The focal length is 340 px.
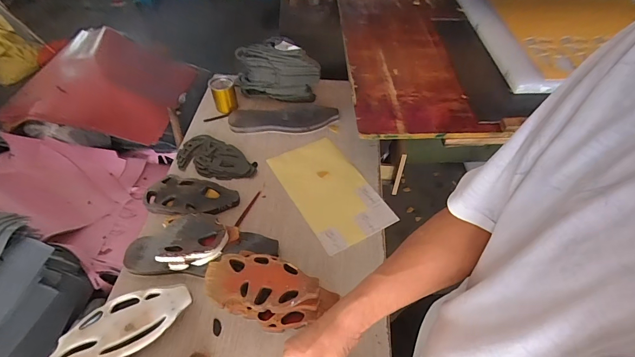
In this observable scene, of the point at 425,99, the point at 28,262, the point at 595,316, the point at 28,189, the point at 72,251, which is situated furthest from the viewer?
the point at 28,189

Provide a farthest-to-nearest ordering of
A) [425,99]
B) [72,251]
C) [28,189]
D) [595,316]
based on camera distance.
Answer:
[28,189], [72,251], [425,99], [595,316]

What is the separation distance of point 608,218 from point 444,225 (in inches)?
8.46

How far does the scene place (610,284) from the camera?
205 mm

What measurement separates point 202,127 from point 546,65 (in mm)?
1060

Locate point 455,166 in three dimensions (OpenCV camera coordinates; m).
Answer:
(0.786, -0.068, 1.935)

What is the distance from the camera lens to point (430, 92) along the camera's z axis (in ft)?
3.211

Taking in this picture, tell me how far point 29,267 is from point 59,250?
271 millimetres

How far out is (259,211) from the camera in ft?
2.840

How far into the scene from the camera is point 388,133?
86.4cm

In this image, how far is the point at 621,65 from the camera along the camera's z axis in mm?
222

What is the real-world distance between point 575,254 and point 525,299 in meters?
0.062

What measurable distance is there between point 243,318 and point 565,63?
1124mm

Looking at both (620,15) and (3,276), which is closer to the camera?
(3,276)

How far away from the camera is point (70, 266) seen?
1290 mm

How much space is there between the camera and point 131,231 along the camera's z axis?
155.2cm

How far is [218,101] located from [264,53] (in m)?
0.210

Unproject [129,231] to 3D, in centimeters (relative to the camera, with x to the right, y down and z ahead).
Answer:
(-82.6, 23.7, 154.9)

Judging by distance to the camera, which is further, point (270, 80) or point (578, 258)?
point (270, 80)

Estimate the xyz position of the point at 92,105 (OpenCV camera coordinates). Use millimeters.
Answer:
(-1056, -341, 1685)

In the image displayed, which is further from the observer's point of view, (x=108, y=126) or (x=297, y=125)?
(x=108, y=126)

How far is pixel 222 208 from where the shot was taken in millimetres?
857

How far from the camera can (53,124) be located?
170.4cm
